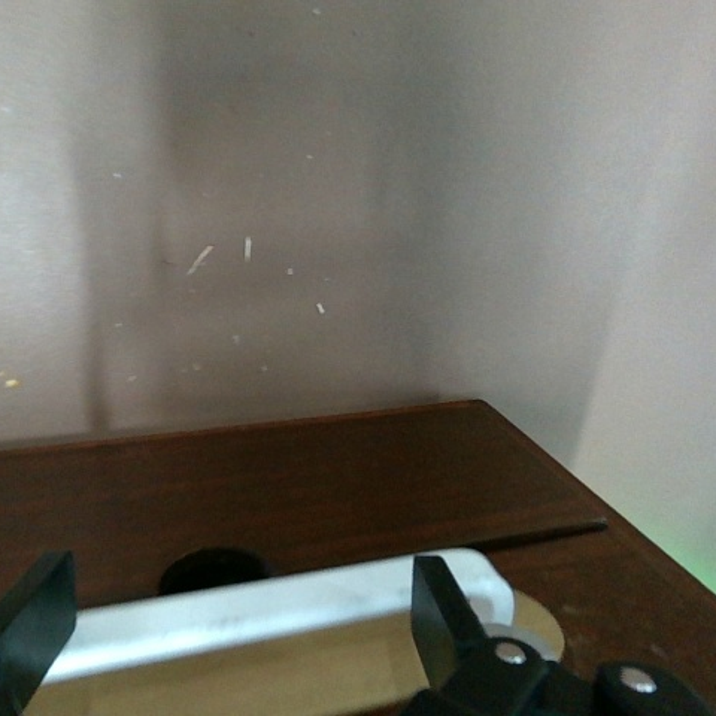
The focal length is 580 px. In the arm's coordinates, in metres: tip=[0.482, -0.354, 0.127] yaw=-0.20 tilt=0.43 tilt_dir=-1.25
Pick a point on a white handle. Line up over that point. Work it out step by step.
White handle: pixel (269, 612)
Going straight down, the gripper lands at: (236, 583)
Gap right in the image ≈ 0.005 m
Gap up in the image ≈ 0.004 m
Image right, in the arm's axes = (cos(yaw), sin(yaw)) = (cos(-0.20), sin(-0.20)) = (0.980, -0.199)
Image up, in the arm's axes = (-sin(yaw), cos(yaw)) = (0.199, 0.980)
Move = gap right × image right + gap up × image up = 0.005 × (0.980, -0.199) + 0.004 × (0.199, 0.980) = (0.006, 0.003) m
Goal = tip + move = (0.482, -0.354) + (0.006, 0.003) = (0.488, -0.351) m
Length of the move = √(0.006² + 0.003²) = 0.007 m
Already lined up (within 0.02 m)? 0.007 < 0.02, so yes
